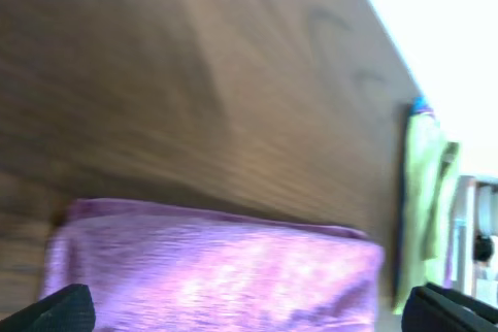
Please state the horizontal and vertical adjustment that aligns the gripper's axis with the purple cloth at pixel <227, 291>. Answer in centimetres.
0.9cm left, then 6.3cm down
